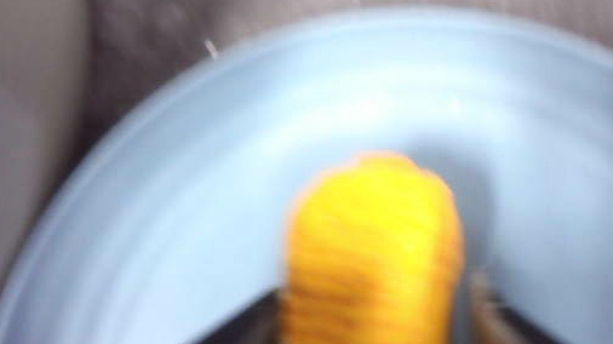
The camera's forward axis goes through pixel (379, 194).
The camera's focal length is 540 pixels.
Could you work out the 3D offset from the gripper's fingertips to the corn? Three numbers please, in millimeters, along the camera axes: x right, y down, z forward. (-1, -14, -16)
